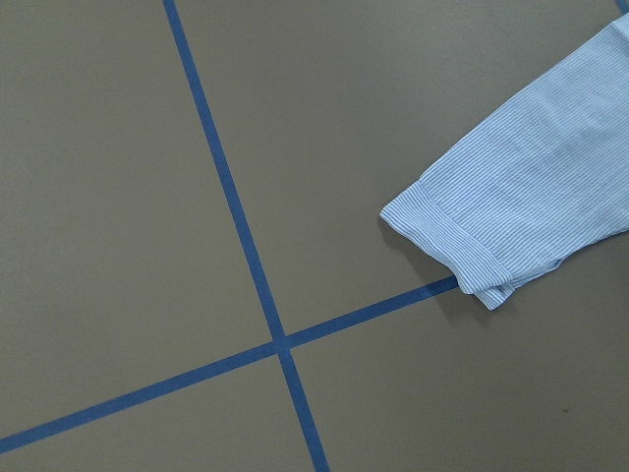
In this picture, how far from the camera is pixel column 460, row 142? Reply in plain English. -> It's 15.1in away.
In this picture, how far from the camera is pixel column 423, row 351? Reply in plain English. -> It's 13.6in away.
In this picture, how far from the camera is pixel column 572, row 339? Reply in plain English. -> It's 13.8in away.
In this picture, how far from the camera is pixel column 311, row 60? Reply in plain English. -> It's 15.9in away.
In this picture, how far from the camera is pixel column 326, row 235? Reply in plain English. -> It's 14.4in away.
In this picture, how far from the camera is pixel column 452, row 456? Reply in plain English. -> It's 12.9in away.
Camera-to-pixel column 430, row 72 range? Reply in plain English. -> About 15.9in from the camera.
